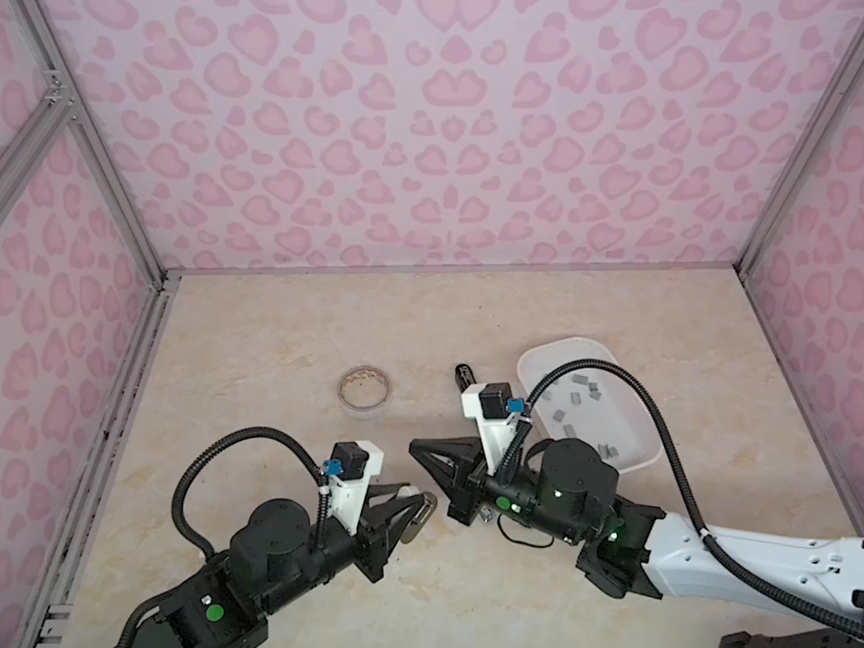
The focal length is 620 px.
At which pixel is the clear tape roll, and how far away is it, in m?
(365, 388), 1.055 m
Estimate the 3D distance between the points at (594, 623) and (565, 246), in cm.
69.4
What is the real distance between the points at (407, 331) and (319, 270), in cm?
24.9
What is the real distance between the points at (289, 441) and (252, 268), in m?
0.740
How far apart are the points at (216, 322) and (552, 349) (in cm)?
62.3
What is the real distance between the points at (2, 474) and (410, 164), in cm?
77.7
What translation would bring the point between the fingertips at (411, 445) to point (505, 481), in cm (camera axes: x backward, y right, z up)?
9.1, 9.7, -1.9
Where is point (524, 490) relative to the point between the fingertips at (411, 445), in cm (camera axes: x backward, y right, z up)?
7.6, 11.9, -3.2
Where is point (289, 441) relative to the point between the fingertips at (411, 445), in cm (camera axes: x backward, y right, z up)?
12.3, -11.7, 2.7
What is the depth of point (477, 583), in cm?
85.3
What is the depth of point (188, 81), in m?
0.967
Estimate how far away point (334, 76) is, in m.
0.967
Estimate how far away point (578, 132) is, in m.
1.045
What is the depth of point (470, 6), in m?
0.895
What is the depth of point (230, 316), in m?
1.175
